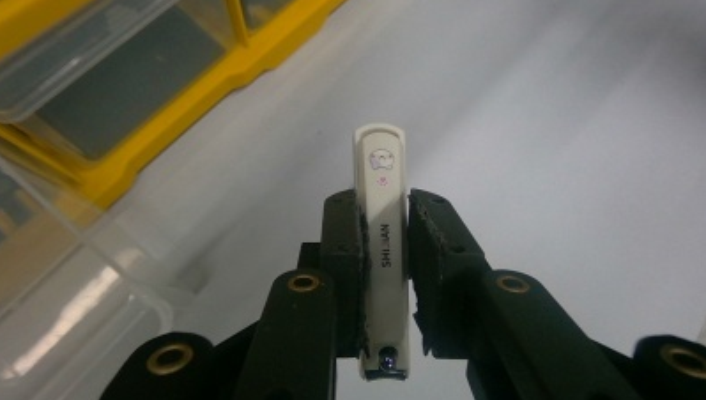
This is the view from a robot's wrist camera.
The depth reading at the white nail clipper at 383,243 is 90 millimetres.
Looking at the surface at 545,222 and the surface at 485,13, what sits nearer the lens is the surface at 545,222.
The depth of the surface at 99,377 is 199 millimetres.
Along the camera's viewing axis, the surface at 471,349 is 73 millimetres out.
